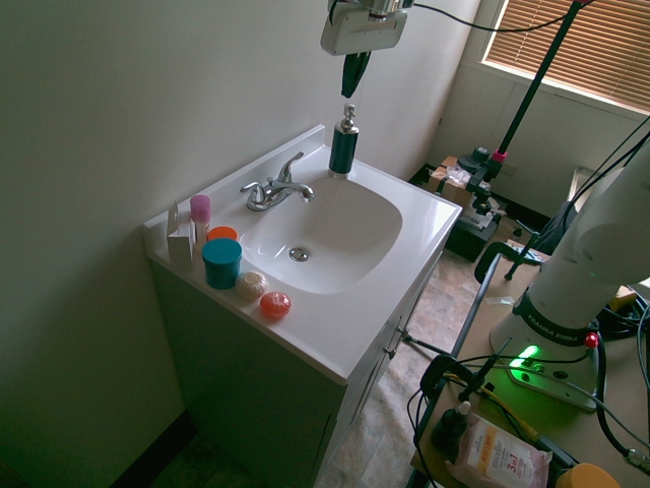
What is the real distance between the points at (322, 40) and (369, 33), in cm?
9.8
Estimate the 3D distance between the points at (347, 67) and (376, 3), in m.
0.136
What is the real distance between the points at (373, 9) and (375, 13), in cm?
1.8
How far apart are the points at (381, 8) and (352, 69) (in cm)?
12.5
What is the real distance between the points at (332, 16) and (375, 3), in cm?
8.1
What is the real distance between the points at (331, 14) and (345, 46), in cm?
6.3
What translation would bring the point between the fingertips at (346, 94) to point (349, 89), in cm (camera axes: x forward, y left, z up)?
-2.1, -0.5, 0.1
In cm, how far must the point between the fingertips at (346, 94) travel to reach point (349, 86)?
2.7
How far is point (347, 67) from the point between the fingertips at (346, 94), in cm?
6.0
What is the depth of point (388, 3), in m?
0.704
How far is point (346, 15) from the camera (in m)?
0.690
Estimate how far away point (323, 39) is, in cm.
72.3
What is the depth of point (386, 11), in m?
0.715
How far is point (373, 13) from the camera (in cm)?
72.3
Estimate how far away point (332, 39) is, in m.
0.710
